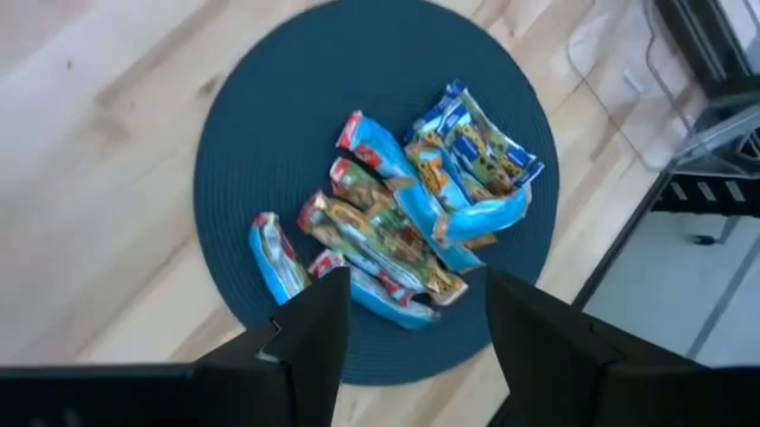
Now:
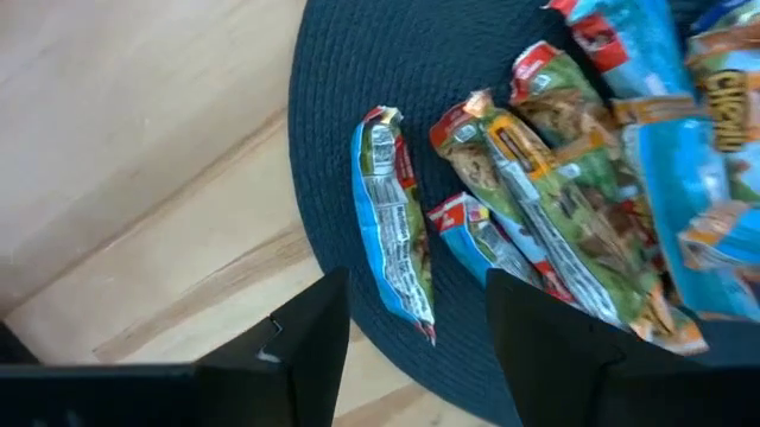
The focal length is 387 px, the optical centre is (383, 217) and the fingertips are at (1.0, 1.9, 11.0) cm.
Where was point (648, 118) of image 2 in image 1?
[400, 186]
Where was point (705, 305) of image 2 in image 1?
[458, 265]
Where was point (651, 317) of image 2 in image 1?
[438, 280]
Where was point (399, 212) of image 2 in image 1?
[292, 273]
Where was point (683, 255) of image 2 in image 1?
[437, 245]
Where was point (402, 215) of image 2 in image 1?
[294, 274]
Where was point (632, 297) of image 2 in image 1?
[423, 271]
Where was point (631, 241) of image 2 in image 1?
[415, 246]
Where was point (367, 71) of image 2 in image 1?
[246, 196]
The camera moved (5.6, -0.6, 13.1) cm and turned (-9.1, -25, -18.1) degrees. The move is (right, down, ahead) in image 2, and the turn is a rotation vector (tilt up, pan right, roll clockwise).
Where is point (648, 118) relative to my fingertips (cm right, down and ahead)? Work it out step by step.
Match in image 1: (400, 186)
Lens distortion: too large to triangulate
Depth by eye ≈ 16.6 cm
Right of the camera ≈ 11.6 cm
Down from the camera ≈ -4.3 cm
Offset = (right, down, depth) - fingertips = (11.6, -4.3, 16.6) - (1.0, 1.9, 11.0) = (10.6, -6.2, 5.6) cm
Between the fingers? no
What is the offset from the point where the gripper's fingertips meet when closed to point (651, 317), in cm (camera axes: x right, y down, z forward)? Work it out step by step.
Match in image 1: (438, 280)
Lens distortion: small
With the camera's turn undone = (438, 280) rotated by (9.1, 25, 18.1) degrees = (612, 269)
Shift in y = 269 - 317 = -48 px
Pixels from centre = 269 - 217 = 52 px
Depth = (focal length * move down - pixels from centre * move ahead) / shift = (387 * (-0.6) - 52 * 13.1) / (-48) = (-232.2 - 681.2) / (-48) = -913.4 / (-48) = 19.0 cm
Right of the camera ≈ 13.4 cm
Down from the camera ≈ 5.0 cm
Offset = (right, down, depth) - fingertips = (13.4, 5.0, 19.0) - (1.0, 1.9, 11.0) = (12.4, 3.1, 8.0) cm
Between the fingers? no
